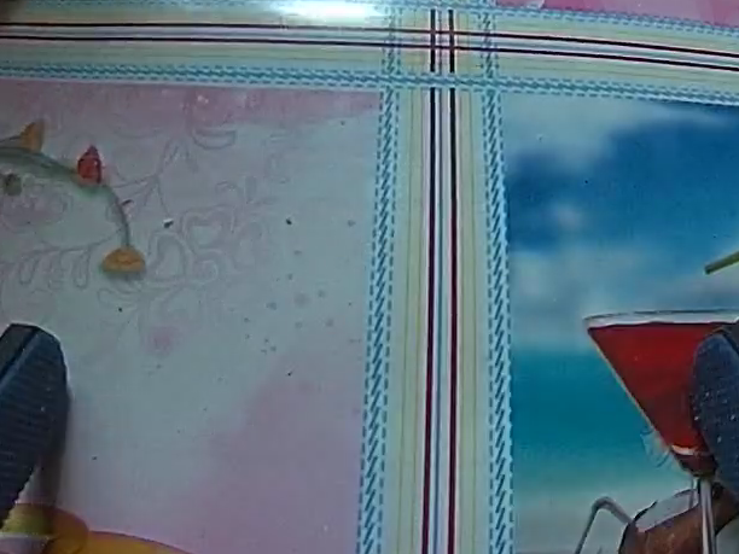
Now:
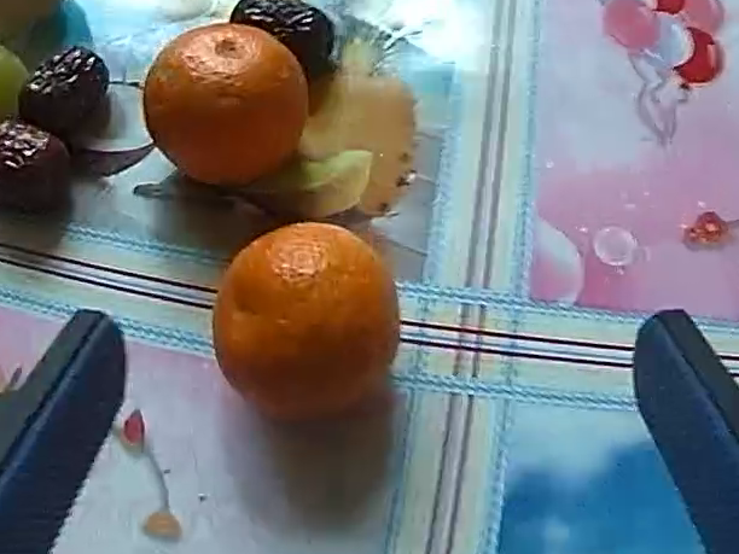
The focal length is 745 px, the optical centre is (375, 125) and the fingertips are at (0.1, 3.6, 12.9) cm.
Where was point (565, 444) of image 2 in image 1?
[560, 129]
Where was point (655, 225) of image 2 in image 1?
out of view
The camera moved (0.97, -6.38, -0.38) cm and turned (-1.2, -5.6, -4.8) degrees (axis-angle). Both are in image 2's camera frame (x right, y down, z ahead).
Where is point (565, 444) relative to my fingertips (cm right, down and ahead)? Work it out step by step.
Same point in image 1: (560, 129)
Lens distortion: too large to triangulate
Depth by eye ≈ 13.9 cm
Right of the camera ≈ 3.9 cm
Down from the camera ≈ 6.5 cm
Offset = (right, down, depth) - fingertips = (3.9, 6.5, 13.9) - (0.1, 3.6, 12.9) = (3.8, 2.9, 1.0) cm
If I closed now, would that point be between the fingertips? no
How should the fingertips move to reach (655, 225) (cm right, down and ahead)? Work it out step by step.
Same point in image 1: out of view, so can't triangulate
Depth by eye ≈ 16.7 cm
Right of the camera ≈ 6.6 cm
Down from the camera ≈ 2.4 cm
Offset = (right, down, depth) - fingertips = (6.6, 2.4, 16.7) - (0.1, 3.6, 12.9) = (6.5, -1.2, 3.8) cm
If I closed now, would that point be between the fingertips? no
